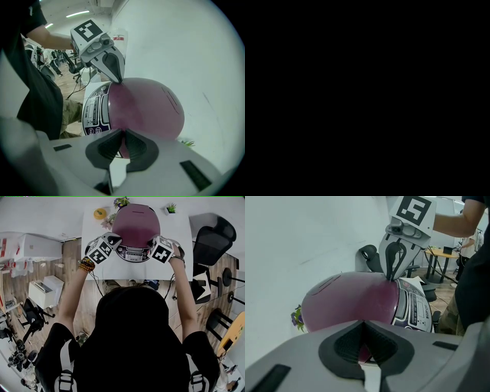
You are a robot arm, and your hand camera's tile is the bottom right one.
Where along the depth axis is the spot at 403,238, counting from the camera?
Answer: 13.9 cm
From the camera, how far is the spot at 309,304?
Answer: 15.8 cm
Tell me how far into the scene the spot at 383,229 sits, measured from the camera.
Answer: 177.6 cm
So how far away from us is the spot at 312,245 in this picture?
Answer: 30.9 cm
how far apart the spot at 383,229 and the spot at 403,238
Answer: 241.4 cm
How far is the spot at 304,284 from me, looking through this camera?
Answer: 31.9 cm
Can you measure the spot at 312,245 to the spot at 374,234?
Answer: 142.7 cm
